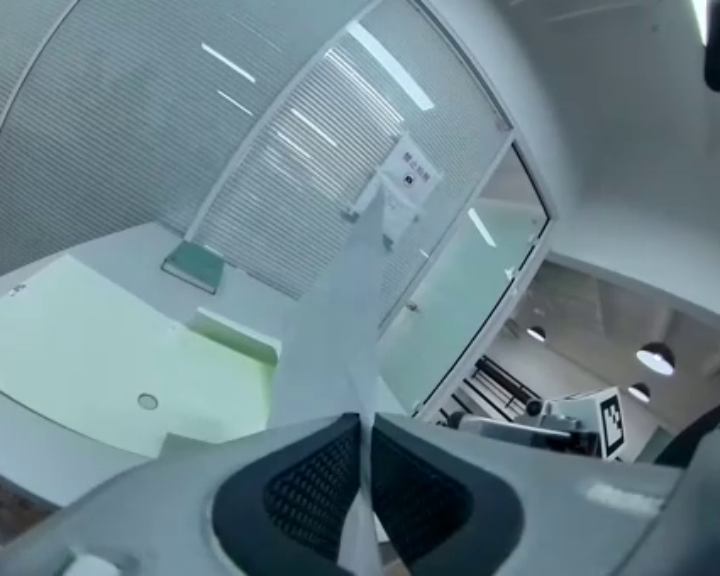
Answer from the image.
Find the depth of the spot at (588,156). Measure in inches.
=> 70.4
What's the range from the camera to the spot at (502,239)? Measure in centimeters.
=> 189.0
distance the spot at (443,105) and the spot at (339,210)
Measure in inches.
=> 32.3
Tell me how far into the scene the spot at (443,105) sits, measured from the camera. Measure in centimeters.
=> 116.5
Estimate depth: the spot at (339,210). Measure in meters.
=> 1.152
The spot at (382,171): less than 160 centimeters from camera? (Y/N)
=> Y
